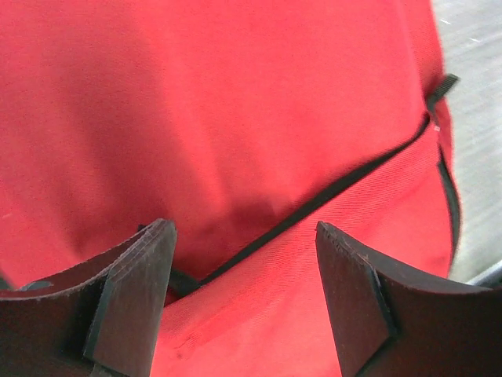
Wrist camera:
Operator: How much more must the gripper move forward for its fingers to be level with the red fabric at [206, 115]?
A. 7.3 centimetres
B. 24.2 centimetres
C. 4.0 centimetres
D. 13.3 centimetres
Robot: C
Operator: Is the red fabric at [206, 115] right of the gripper or left of it?
A. right
B. left
Robot: B
